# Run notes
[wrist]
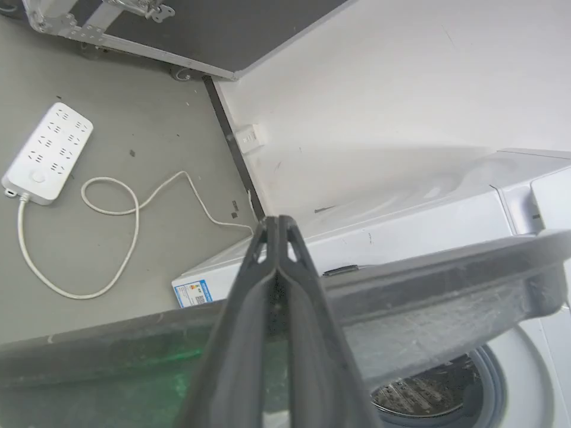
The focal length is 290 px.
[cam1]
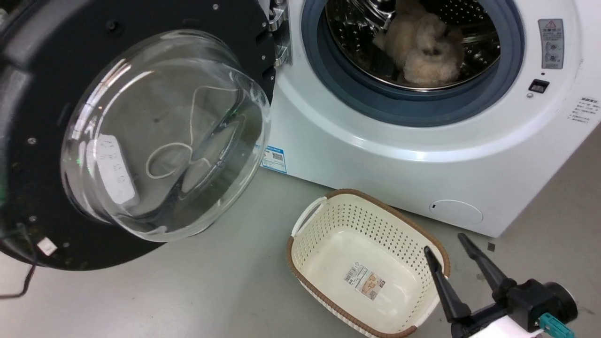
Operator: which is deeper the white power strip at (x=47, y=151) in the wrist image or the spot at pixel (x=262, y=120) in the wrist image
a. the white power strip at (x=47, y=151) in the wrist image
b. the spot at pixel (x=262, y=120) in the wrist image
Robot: b.
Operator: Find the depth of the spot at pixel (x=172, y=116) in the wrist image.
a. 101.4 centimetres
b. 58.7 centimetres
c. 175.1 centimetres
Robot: a.
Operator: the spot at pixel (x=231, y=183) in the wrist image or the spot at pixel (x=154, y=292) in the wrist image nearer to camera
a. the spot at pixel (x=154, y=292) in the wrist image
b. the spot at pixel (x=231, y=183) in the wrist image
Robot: a.
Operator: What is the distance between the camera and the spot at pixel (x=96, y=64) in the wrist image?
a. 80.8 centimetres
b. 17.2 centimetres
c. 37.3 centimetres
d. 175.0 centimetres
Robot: a.
